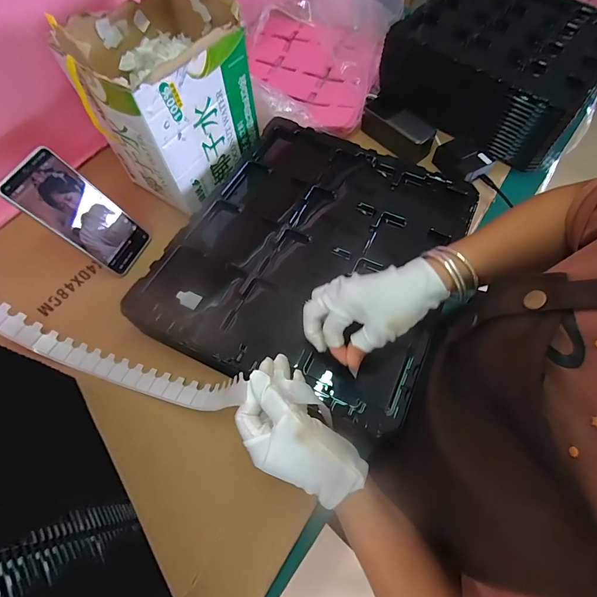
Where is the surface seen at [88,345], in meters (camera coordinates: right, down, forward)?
(-0.266, 0.059, 0.482)

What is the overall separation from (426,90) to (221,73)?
0.374 m

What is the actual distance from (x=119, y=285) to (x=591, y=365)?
0.548m

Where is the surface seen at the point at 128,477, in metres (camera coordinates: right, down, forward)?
(-0.184, 0.196, 0.415)

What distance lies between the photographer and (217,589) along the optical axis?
14.66 inches

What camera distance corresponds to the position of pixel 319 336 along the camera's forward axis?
0.367m

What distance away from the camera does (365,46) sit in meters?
0.655

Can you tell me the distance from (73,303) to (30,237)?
12.0 centimetres

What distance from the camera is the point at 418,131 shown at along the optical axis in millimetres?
585

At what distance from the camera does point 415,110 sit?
0.656 meters

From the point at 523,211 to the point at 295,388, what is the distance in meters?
0.300

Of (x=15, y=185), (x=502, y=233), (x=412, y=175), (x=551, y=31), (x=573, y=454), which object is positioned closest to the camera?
(x=573, y=454)

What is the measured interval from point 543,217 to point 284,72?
0.592 metres

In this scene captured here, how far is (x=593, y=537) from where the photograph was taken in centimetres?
18.9

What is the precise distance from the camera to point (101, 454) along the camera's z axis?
0.411m

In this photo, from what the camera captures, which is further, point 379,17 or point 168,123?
point 379,17

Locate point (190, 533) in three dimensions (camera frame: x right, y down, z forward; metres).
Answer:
(-0.113, 0.250, 0.401)

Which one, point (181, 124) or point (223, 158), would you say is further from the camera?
point (223, 158)

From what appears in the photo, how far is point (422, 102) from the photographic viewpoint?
0.635 metres

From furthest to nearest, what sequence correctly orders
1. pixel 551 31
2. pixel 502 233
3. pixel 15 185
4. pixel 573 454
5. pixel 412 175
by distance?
pixel 551 31 → pixel 412 175 → pixel 15 185 → pixel 502 233 → pixel 573 454

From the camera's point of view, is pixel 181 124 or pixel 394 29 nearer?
pixel 181 124

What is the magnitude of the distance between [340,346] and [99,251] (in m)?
0.355

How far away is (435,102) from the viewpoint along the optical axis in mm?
618
